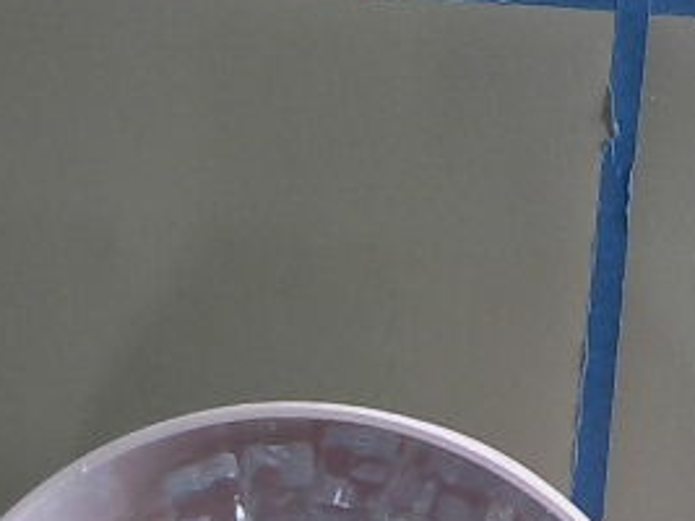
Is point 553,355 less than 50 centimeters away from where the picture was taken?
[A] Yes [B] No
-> A
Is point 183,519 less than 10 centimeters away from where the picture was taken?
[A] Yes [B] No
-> B
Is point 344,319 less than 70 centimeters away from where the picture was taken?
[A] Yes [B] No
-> A
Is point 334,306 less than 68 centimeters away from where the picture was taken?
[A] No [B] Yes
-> B
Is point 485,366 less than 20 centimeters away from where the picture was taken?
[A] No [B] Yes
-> A
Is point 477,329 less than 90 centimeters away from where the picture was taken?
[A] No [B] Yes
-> B
